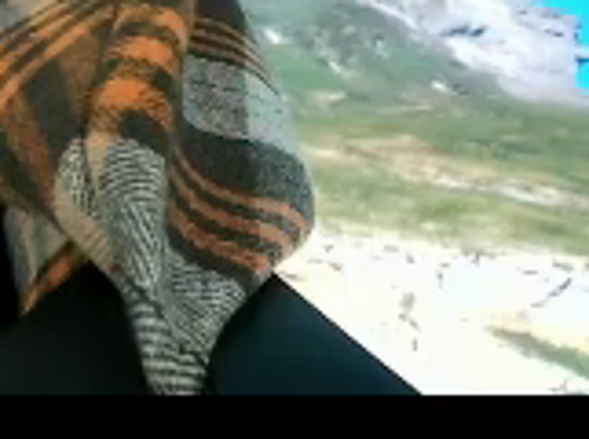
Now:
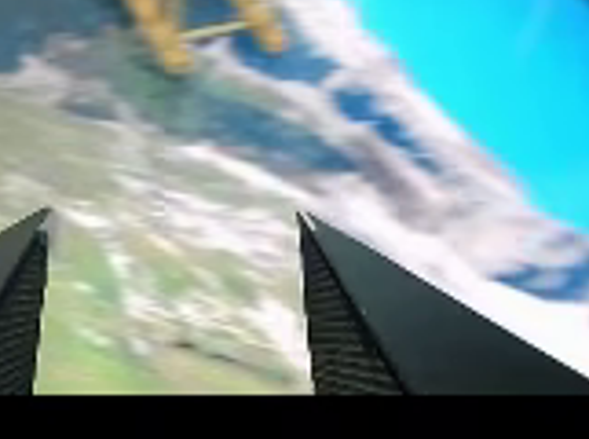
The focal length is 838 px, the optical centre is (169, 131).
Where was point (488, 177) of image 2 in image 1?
out of view
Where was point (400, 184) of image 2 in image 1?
out of view
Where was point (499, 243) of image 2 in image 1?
out of view
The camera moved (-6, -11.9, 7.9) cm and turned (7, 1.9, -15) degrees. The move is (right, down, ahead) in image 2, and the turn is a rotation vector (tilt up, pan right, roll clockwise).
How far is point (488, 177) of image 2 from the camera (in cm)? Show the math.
In image 1: out of view, so can't triangulate
Estimated depth: about 64.5 cm
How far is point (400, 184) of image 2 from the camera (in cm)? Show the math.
In image 1: out of view, so can't triangulate
Estimated depth: about 62.2 cm
